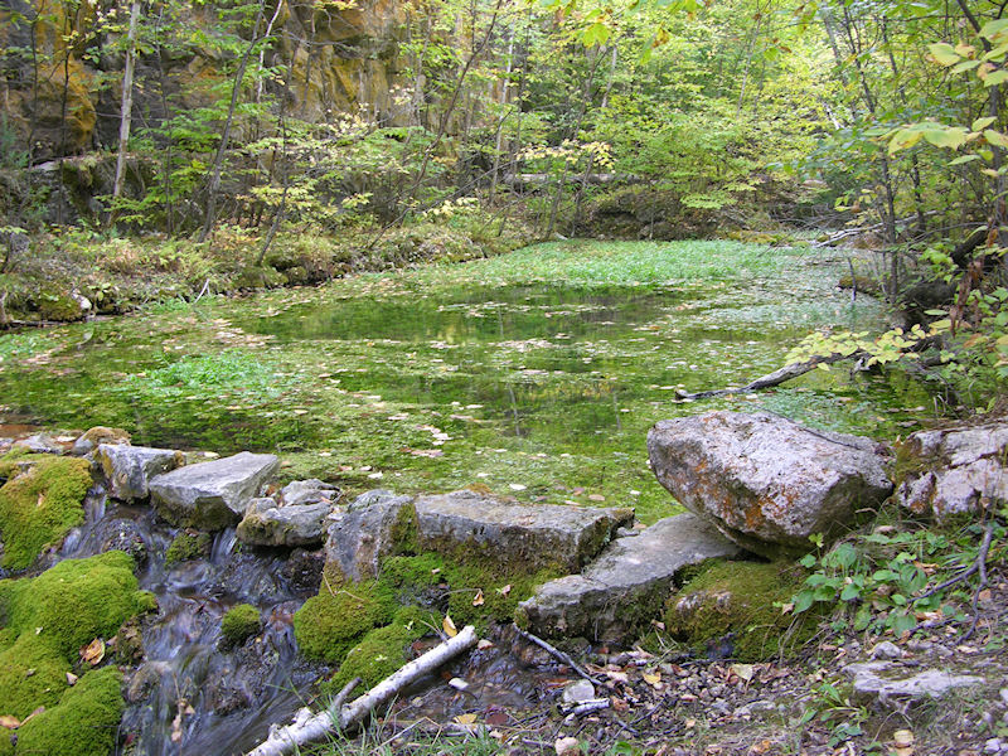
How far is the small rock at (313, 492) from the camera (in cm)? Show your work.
Edge pixels: (279, 494), (339, 490)
Actual span ~ 24.5 cm
Apparent span = sqrt((339 - 279)**2 + (494 - 490)**2) = 60 px
Focal length ~ 1020 px
Depth = focal length * actual span / apparent span = 1020 * 24.5 / 60 = 416.5 cm
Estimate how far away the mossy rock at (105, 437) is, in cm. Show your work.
Edge pixels: (71, 450), (130, 435)
Actual span ~ 29.9 cm
Apparent span = sqrt((130 - 71)**2 + (450 - 435)**2) = 61 px
Depth = focal length * actual span / apparent span = 1020 * 29.9 / 61 = 500.0 cm
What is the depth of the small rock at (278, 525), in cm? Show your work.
Edge pixels: (241, 520), (326, 527)
Actual span ~ 29.8 cm
Apparent span = sqrt((326 - 241)**2 + (527 - 520)**2) = 85 px
Depth = focal length * actual span / apparent span = 1020 * 29.8 / 85 = 357.6 cm
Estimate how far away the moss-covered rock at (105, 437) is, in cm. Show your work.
Edge pixels: (71, 450), (130, 435)
Actual span ~ 29.9 cm
Apparent span = sqrt((130 - 71)**2 + (450 - 435)**2) = 61 px
Depth = focal length * actual span / apparent span = 1020 * 29.9 / 61 = 500.0 cm
